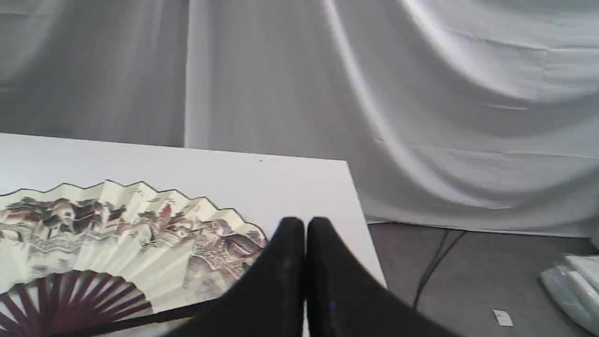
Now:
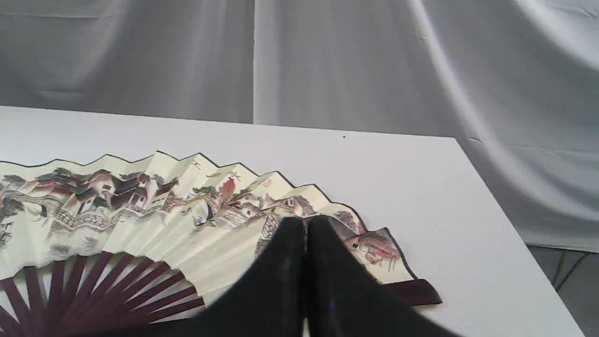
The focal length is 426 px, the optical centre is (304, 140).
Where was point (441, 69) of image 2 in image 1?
[352, 81]
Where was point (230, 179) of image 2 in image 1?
[167, 204]
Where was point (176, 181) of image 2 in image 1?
[124, 208]
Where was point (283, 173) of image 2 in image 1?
[209, 199]
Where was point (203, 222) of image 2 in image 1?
[147, 242]
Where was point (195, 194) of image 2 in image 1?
[140, 219]
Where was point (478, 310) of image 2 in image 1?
hidden
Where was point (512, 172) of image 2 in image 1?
[409, 167]
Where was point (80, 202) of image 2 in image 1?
[48, 227]
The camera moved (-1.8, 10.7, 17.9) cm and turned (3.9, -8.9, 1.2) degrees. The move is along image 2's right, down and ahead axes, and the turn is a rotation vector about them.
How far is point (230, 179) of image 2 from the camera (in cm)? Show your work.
Same point in image 1: (167, 204)
Lens distortion: small
With the camera's turn undone = (167, 204) rotated by (-3.9, 8.9, -1.2) degrees = (237, 233)
Parallax in y = 233 − 179 = 54 px
Pixels from centre = 233 − 140 = 93 px
Depth = (focal length × move down − pixels from centre × move ahead) / parallax = (426 × 10.7 − 93 × 17.9) / 54 = (4558.2 − 1664.7) / 54 = 2893.5 / 54 = 53.6 cm
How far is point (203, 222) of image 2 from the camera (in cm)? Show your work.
Same point in image 1: (147, 242)
Lens distortion: small
With the camera's turn undone = (147, 242) rotated by (-3.9, 8.9, -1.2) degrees = (219, 271)
Parallax in y = 271 − 222 = 49 px
Pixels from centre = 271 − 140 = 131 px
Depth = (focal length × move down − pixels from centre × move ahead) / parallax = (426 × 10.7 − 131 × 17.9) / 49 = (4558.2 − 2344.9) / 49 = 2213.3 / 49 = 45.2 cm
